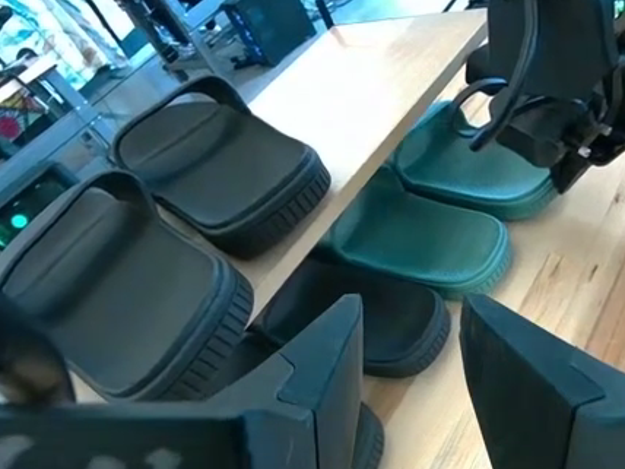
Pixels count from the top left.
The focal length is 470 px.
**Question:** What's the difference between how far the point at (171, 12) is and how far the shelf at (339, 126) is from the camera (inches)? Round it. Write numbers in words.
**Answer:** one hundred fifteen inches

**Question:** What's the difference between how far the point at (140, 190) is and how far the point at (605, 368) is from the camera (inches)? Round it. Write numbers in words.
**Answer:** ten inches

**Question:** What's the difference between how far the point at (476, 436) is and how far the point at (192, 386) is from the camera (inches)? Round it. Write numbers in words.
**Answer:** four inches

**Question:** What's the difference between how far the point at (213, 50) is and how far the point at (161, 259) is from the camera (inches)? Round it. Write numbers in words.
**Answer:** one hundred thirty-three inches

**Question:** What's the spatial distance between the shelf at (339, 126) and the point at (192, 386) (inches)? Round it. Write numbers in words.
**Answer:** eight inches

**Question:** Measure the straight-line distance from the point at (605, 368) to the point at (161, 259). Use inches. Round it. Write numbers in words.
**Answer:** ten inches

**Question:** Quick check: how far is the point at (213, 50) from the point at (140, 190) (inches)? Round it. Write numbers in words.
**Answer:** one hundred forty-four inches

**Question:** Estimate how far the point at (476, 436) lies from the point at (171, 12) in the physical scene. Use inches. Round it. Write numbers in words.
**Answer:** one hundred thirty-nine inches

